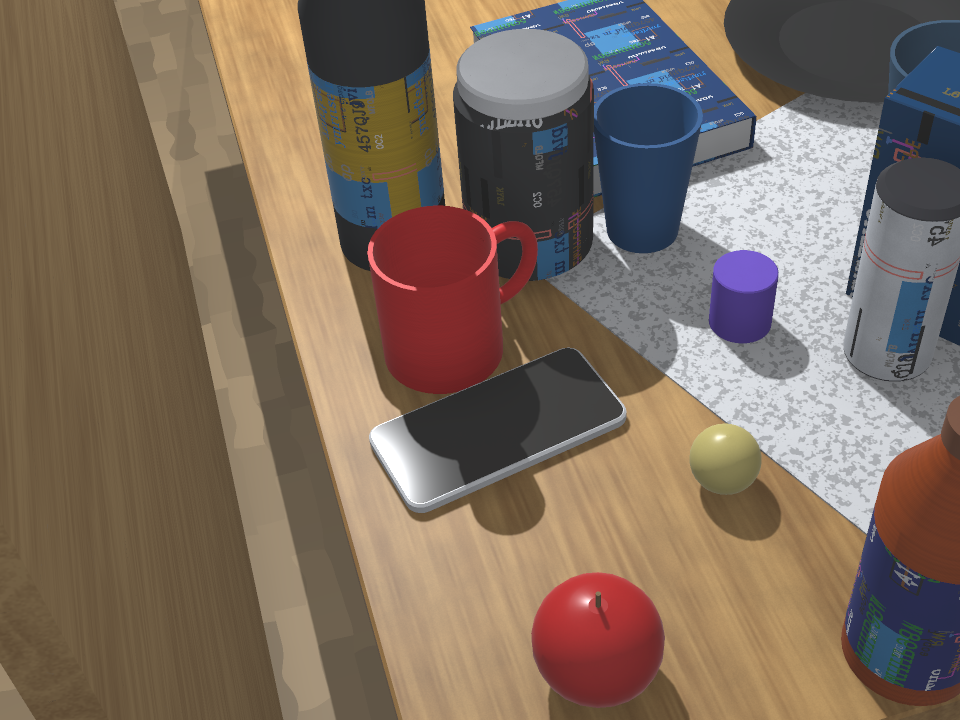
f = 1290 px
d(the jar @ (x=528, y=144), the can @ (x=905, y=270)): 23 cm
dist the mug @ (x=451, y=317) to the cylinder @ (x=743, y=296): 18 cm
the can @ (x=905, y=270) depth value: 71 cm
